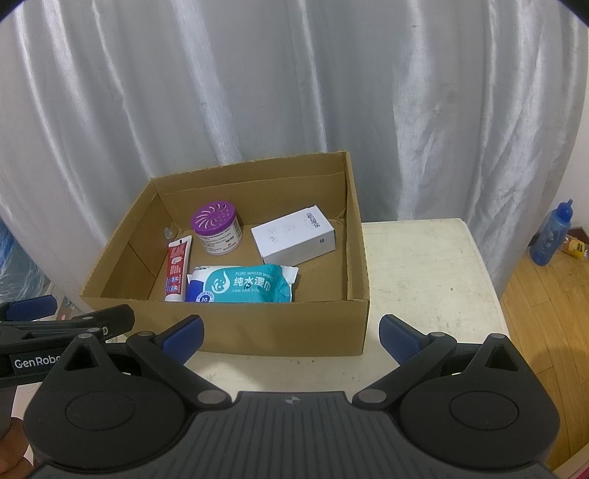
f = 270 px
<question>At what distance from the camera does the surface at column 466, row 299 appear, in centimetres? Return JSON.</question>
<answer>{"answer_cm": 26.1}</answer>
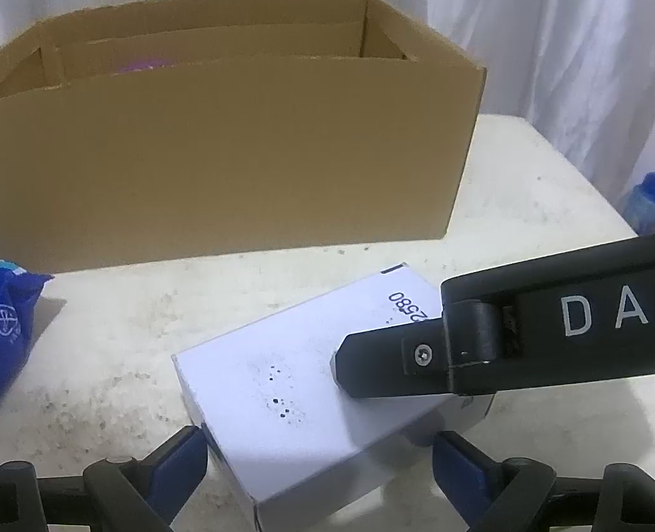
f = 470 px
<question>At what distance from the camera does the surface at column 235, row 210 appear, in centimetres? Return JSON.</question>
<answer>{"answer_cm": 23.3}</answer>
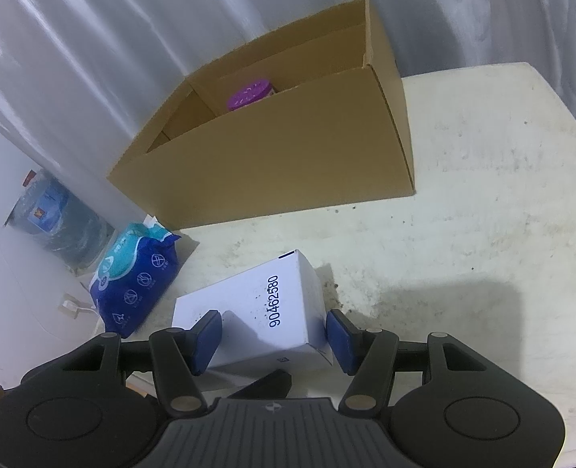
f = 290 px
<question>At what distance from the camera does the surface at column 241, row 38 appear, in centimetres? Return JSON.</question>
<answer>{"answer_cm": 40.5}</answer>
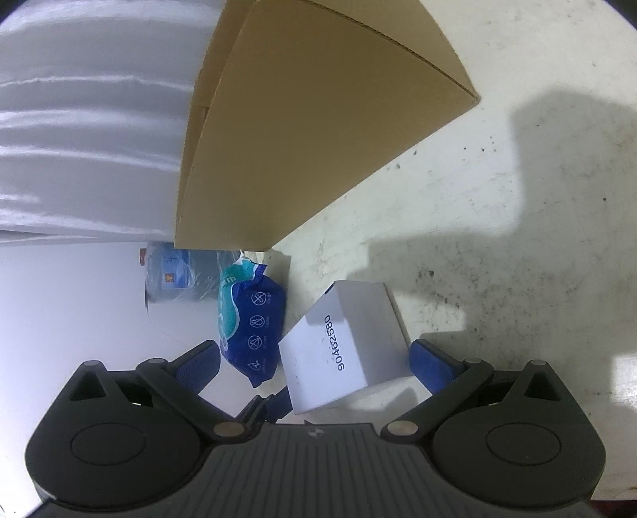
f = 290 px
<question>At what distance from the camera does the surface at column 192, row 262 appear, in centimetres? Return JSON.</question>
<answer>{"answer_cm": 104.2}</answer>
